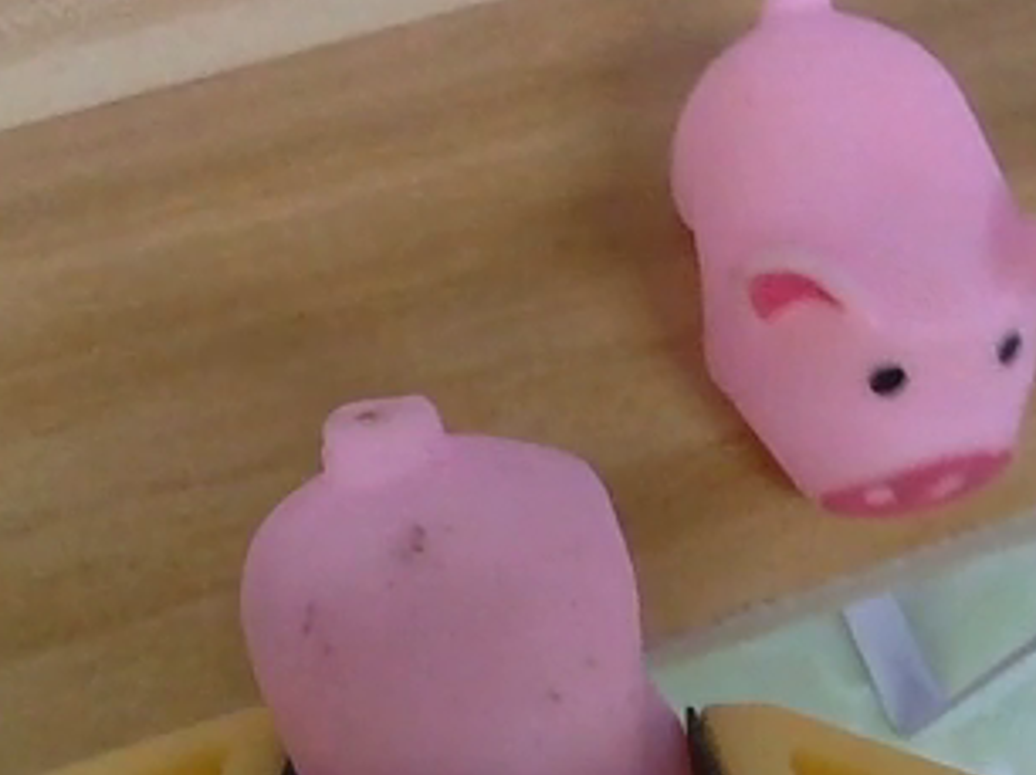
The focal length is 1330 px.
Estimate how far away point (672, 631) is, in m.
0.12
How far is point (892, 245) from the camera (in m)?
0.11
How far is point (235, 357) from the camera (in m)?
0.14
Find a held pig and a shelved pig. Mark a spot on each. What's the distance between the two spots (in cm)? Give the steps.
Held pig: at (441, 617), depth ≈ 7.7 cm
Shelved pig: at (871, 258), depth ≈ 11.1 cm
Difference across the image ≈ 4.1 cm
Depth difference = 11.1 - 7.7 = 3.4 cm
Straight-line distance = sqrt(difference across the image^2 + depth difference^2) = sqrt(4.1^2 + 3.4^2) = 5.3 cm
